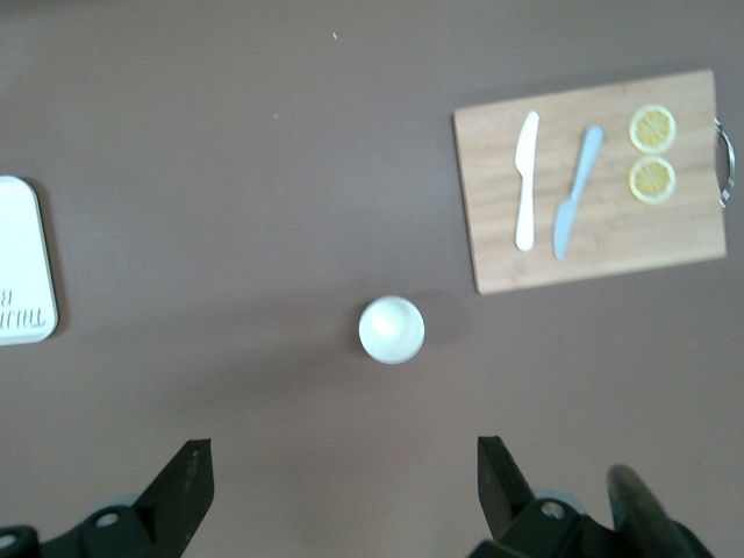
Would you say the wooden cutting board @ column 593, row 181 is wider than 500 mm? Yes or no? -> No
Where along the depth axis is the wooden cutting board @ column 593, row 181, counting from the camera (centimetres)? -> About 57.6 cm
